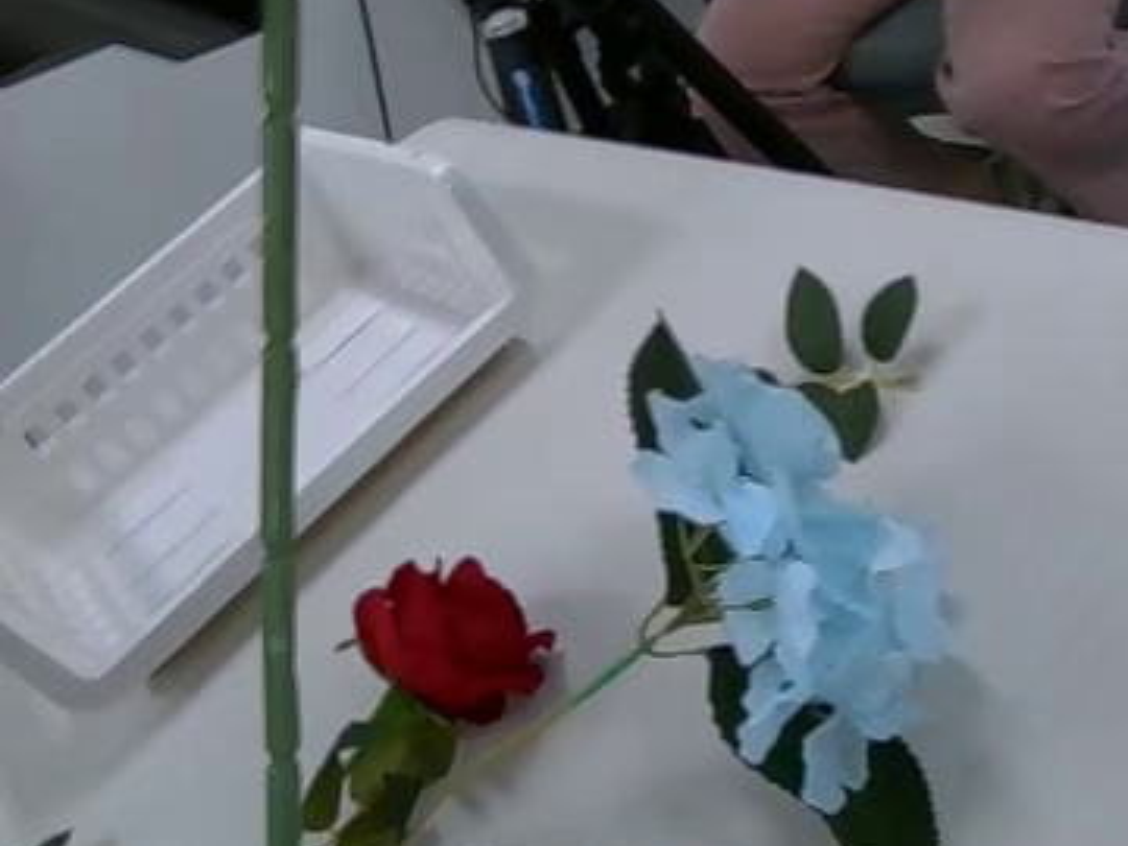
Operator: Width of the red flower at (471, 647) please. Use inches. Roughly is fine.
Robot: 3
